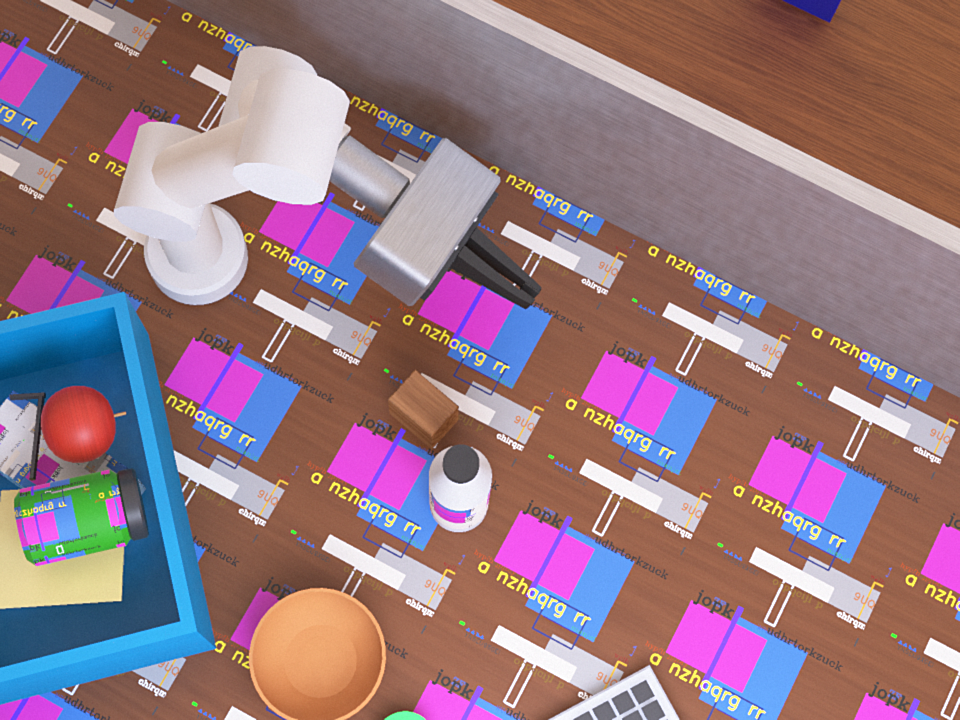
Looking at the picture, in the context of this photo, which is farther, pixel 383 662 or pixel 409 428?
pixel 409 428

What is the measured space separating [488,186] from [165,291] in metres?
0.323

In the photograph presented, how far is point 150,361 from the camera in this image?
1460mm

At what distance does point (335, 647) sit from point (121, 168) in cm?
50.5

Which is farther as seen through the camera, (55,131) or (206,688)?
(55,131)

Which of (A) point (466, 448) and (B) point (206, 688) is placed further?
(B) point (206, 688)

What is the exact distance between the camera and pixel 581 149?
143.2cm

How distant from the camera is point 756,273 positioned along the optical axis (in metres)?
1.482

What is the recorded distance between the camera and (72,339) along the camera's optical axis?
56.36 inches

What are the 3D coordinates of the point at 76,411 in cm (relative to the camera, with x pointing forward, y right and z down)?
(133.3, -33.3, 4.3)

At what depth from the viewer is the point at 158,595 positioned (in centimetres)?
142.9

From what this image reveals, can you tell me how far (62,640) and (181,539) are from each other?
0.161 m

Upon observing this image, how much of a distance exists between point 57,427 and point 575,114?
50.7 cm

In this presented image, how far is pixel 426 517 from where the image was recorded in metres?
1.459

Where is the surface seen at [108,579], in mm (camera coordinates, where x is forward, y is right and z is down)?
(1342, -309, 183)

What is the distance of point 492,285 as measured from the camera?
141.8 cm

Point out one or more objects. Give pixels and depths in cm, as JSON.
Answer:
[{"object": "block", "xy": [423, 409], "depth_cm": 143.4}, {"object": "bottle", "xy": [459, 488], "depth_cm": 132.6}]

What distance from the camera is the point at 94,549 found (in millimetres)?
1320
